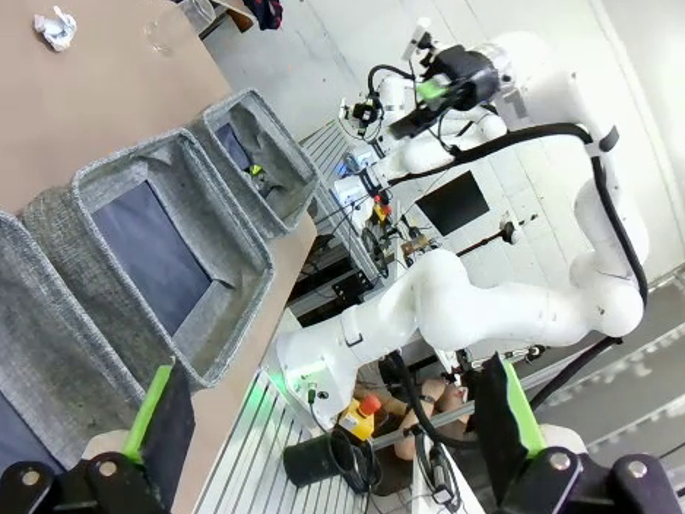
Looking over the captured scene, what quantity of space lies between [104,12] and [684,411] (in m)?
3.43

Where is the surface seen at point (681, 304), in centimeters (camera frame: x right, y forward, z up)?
(253.9, 339.4, -37.3)

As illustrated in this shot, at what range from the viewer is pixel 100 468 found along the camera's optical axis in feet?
0.32

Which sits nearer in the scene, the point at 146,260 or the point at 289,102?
the point at 146,260

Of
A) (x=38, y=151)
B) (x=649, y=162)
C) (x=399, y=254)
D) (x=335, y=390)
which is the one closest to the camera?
(x=38, y=151)

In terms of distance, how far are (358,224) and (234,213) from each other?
1.49 meters

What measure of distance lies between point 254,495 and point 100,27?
2.494 feet

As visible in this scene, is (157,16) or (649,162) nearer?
(157,16)

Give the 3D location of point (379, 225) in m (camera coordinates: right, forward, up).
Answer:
(0.168, 2.418, 0.143)

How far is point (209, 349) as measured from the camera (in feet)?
1.81

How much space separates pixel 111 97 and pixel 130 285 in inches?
14.42

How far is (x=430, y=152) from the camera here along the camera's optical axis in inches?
78.56

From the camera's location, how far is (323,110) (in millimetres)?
3566

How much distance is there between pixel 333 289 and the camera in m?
2.19

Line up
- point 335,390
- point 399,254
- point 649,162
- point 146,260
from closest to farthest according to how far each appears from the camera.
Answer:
point 146,260
point 335,390
point 399,254
point 649,162

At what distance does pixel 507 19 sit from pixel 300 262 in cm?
294.1

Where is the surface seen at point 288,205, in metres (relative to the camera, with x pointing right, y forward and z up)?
(-0.098, 0.956, 0.094)

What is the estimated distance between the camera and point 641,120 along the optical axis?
322.7 centimetres

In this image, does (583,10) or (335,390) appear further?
(583,10)

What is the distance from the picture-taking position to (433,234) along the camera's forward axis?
3.21 meters

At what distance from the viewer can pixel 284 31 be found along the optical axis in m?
3.41

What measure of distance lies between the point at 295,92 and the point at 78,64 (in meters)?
3.09

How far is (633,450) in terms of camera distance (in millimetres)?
2713
